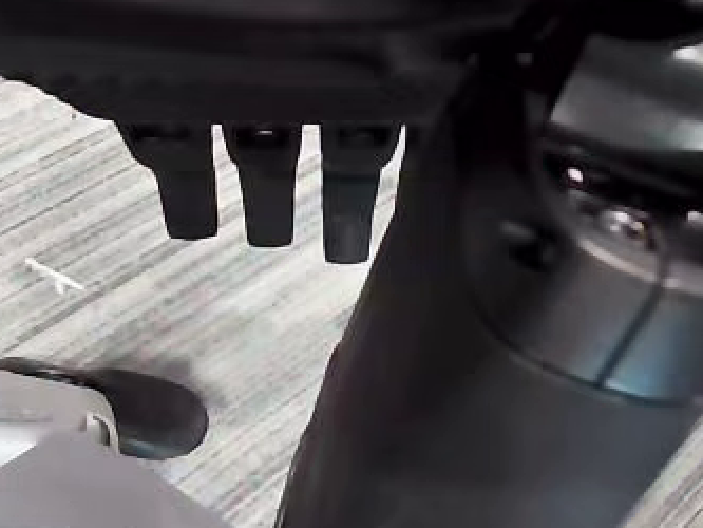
How far off is pixel <391, 497> from whoever took this picture? Round it.
Around 8 cm
How far off is pixel <469, 349> from whoever took this picture? Round it.
Around 6 cm
How far off is pixel <159, 311> from whoever took this picture? Round it.
Around 58 cm
How far off is pixel <389, 328> from whoever took this picture? Round it.
Around 7 cm
